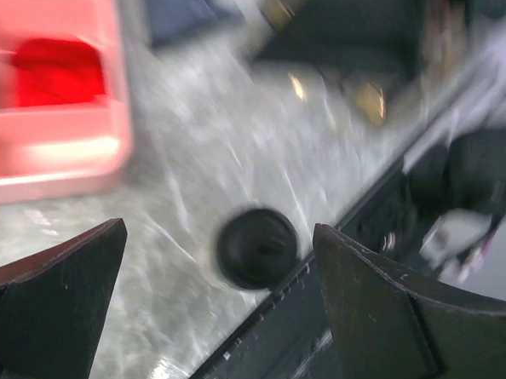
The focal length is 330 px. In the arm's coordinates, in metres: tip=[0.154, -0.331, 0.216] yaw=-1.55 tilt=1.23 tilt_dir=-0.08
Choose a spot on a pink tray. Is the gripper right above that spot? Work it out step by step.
Pink tray: at (22, 153)
Where the gripper would land: (169, 270)
Gap right in the picture ≈ -0.149 m
Gap up in the picture ≈ 0.101 m
Picture right, in the arm's axes = (cos(yaw), sin(yaw)) = (cos(-1.55), sin(-1.55)) = (0.021, -1.000)
Picture up, in the arm's axes = (-sin(yaw), cos(yaw)) = (1.000, 0.021)
Move = gap right × picture right + gap up × picture up = -0.149 × (0.021, -1.000) + 0.101 × (1.000, 0.021) = (0.098, 0.151) m
Target = tip + move = (0.154, -0.331) + (0.098, 0.151) = (0.252, -0.180) m
Distance to move = √(0.098² + 0.151²) = 0.180 m
Lined up (within 0.02 m)? 0.180 ≥ 0.02, so no
